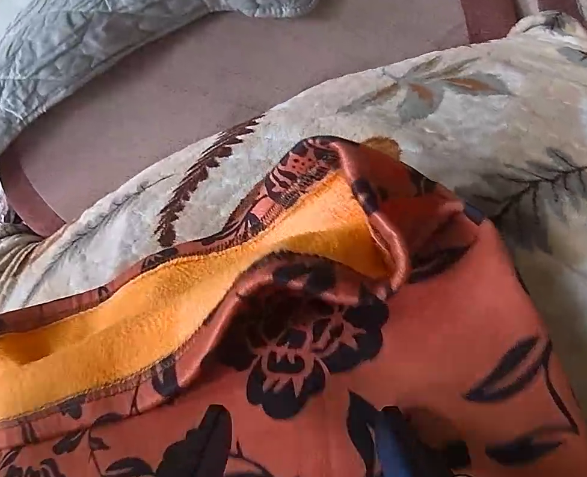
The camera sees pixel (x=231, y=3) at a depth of 33.2 cm.
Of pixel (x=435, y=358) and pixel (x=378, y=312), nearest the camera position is pixel (x=435, y=358).
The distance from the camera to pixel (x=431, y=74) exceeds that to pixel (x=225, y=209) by 4.6 cm.
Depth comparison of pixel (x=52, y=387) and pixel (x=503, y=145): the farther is pixel (x=503, y=145).
